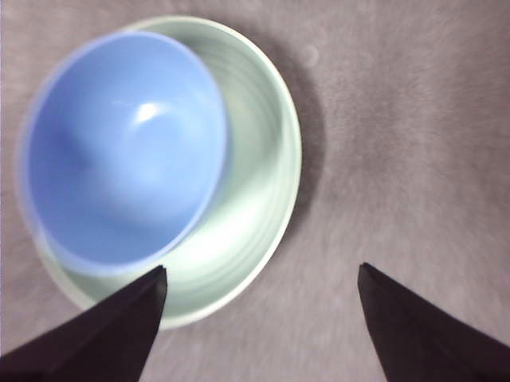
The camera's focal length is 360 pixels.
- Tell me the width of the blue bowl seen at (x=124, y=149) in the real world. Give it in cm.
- about 13.8 centimeters
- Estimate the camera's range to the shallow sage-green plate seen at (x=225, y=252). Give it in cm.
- about 23.8 centimeters
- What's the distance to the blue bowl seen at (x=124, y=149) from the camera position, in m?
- about 0.271 meters
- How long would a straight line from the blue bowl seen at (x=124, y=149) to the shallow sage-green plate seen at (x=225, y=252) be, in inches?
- about 4.4 inches
